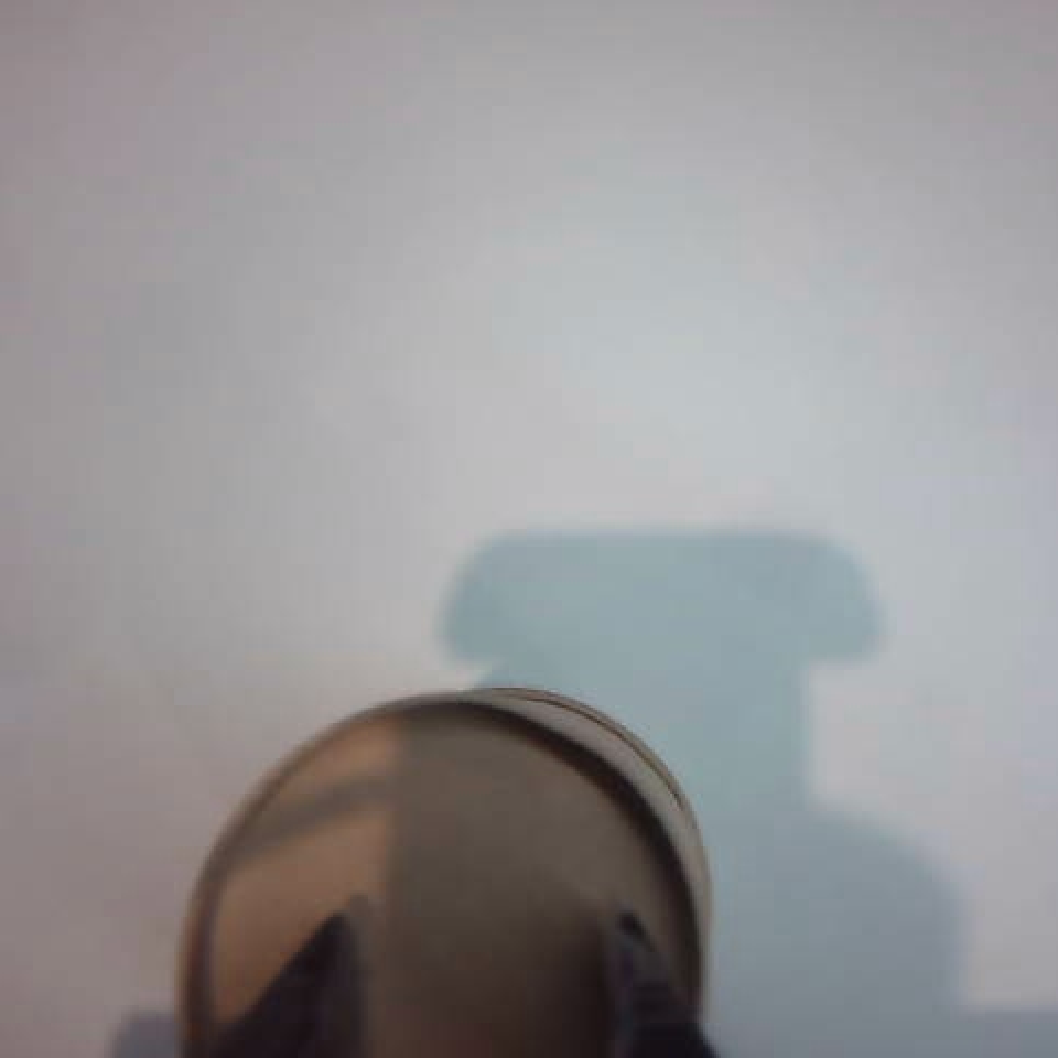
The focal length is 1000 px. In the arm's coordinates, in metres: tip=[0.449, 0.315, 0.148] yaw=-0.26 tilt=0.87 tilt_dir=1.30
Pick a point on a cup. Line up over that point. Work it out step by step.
Cup: pixel (497, 882)
Going straight down, the gripper lands at: (486, 912)
Error right in the picture ≈ 0.000 m
Error up in the picture ≈ 0.003 m
Picture right, in the arm's axes = (cos(yaw), sin(yaw)) = (cos(-0.26), sin(-0.26)) = (0.966, -0.257)
Picture up, in the arm's axes = (-sin(yaw), cos(yaw)) = (0.257, 0.966)
Move = error right × picture right + error up × picture up = 0.000 × (0.966, -0.257) + 0.003 × (0.257, 0.966) = (0.001, 0.003) m
New position = tip + move = (0.449, 0.315) + (0.001, 0.003) = (0.450, 0.318) m
Length of the move = √(0.001² + 0.003²) = 0.003 m
Already lined up (within 0.02 m)? 0.003 < 0.02, so yes
